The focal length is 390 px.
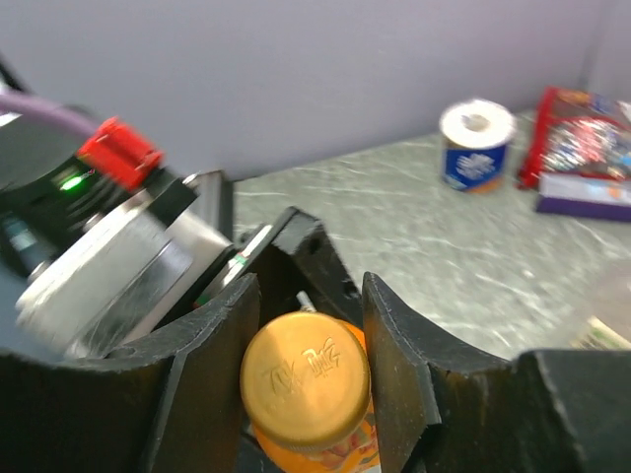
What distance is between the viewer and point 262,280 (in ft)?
0.55

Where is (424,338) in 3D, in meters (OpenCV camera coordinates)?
(0.022, 0.023, 0.084)

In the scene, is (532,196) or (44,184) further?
(532,196)

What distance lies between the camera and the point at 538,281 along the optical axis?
532mm

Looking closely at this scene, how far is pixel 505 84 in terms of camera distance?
0.72 metres

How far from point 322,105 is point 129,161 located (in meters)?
0.63

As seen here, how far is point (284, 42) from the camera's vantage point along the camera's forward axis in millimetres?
606

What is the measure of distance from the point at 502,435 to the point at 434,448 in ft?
0.08

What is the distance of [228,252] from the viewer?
163mm

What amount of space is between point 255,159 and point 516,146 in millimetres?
486

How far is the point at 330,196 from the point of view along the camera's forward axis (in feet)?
2.31

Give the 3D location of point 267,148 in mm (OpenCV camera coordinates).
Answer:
(-108, -168, 760)

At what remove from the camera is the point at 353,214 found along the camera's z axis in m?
0.67

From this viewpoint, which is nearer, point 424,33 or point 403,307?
point 403,307

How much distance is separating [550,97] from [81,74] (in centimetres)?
76.5

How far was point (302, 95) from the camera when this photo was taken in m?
0.68

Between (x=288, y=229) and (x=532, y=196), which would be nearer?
(x=288, y=229)

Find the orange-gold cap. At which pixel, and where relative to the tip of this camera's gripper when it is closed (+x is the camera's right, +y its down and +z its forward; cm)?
(306, 376), offset (0.0, 2.5, -3.2)
